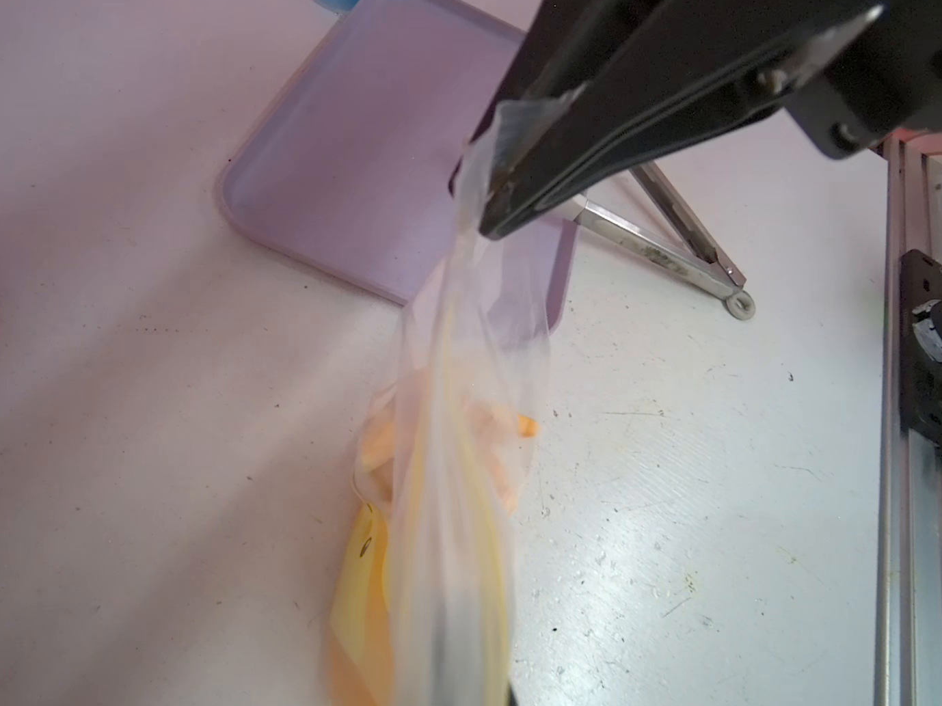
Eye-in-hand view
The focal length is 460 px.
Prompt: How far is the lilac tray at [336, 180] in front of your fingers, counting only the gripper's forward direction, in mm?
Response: about 268 millimetres

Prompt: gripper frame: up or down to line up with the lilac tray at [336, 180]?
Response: up

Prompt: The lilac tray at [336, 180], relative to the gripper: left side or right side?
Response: left

